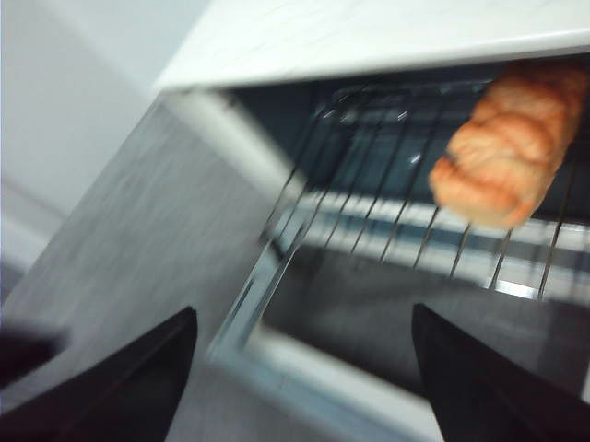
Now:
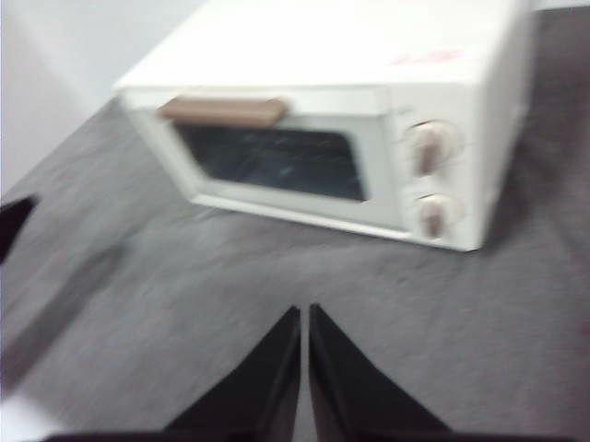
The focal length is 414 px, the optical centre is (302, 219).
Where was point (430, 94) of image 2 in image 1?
out of view
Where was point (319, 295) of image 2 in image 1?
hidden
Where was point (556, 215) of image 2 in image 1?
out of view
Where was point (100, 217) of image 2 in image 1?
[176, 238]
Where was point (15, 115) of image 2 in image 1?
[80, 110]
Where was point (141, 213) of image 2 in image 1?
[222, 230]
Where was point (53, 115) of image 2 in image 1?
[119, 104]
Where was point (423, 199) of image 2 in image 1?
out of view
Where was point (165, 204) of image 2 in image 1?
[250, 217]
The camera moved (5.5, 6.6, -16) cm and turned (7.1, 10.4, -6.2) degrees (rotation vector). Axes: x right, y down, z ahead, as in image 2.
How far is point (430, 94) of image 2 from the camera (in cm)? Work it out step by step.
Match in image 1: out of view, so can't triangulate
Depth by eye: about 27.3 cm
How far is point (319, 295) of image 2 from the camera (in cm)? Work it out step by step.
Match in image 1: hidden, so can't triangulate
Depth by eye: about 43.1 cm
